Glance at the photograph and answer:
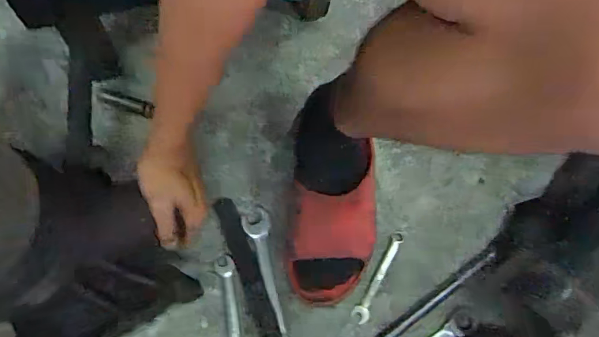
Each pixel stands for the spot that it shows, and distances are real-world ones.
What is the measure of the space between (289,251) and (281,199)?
0.229 ft

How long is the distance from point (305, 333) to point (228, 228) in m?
0.163

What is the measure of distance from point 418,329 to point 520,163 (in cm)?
26.1

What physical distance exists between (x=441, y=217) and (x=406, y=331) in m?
0.157

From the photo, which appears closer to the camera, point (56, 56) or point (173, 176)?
point (173, 176)

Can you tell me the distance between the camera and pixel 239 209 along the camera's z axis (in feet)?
1.938

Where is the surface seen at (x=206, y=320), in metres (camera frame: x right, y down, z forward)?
(-0.115, 0.188, 0.549)

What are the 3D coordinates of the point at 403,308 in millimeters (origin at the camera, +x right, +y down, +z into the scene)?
(131, 177, 566)

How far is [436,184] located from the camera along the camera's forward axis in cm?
62.8

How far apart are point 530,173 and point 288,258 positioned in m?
0.340

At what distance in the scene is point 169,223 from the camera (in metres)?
0.460

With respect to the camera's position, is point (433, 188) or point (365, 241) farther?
point (433, 188)

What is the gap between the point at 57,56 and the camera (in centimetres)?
64.7

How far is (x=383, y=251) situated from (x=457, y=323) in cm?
12.4

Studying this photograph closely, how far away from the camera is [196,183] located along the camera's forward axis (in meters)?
0.493

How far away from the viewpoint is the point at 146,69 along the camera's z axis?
2.018ft

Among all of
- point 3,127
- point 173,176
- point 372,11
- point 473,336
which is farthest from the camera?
point 372,11

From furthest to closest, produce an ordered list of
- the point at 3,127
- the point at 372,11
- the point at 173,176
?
the point at 372,11 > the point at 3,127 > the point at 173,176

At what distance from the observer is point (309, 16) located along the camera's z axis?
681 millimetres

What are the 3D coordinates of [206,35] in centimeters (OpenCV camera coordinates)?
(-6.7, -9.6, 32.8)

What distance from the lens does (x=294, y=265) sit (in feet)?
1.864

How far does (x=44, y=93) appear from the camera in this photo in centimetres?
63.1

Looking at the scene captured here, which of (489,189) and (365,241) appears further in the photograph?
(489,189)
